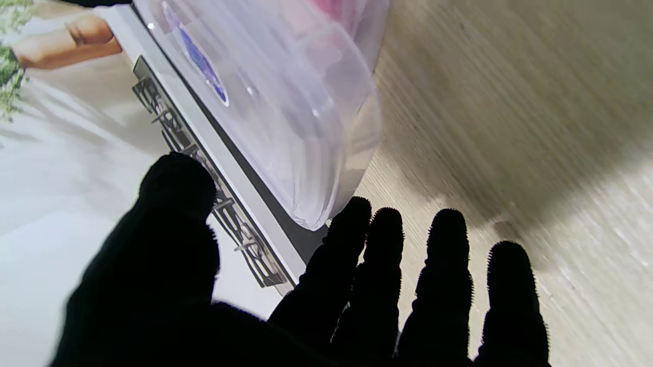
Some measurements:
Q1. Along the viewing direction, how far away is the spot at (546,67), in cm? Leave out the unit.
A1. 7.8

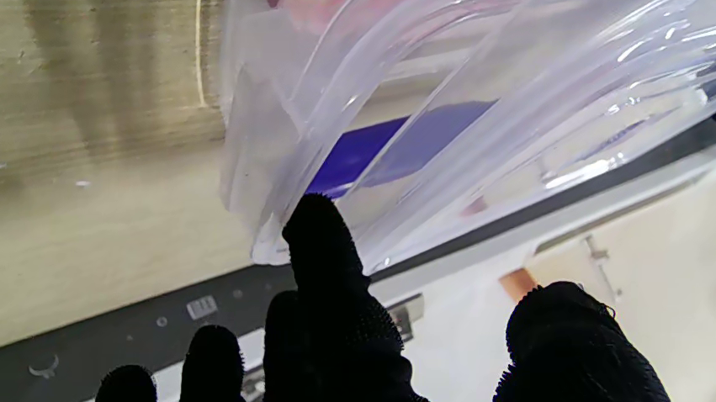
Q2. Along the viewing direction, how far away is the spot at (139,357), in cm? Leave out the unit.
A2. 39.4

